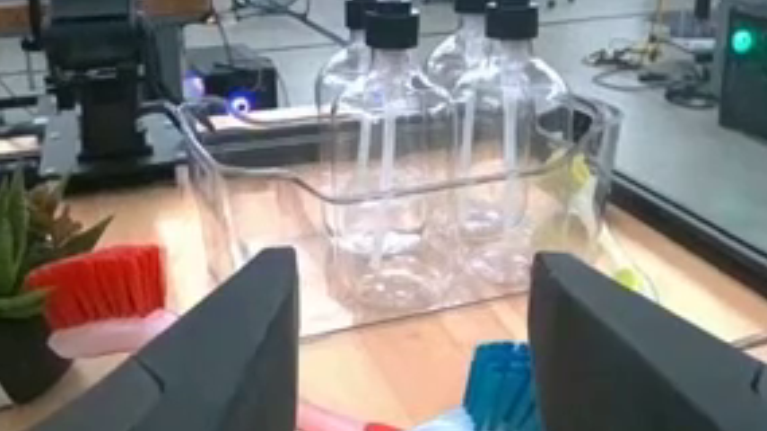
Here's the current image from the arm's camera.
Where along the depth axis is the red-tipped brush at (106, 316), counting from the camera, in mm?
394 millimeters.
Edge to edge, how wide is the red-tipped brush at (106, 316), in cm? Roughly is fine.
6 centimeters.
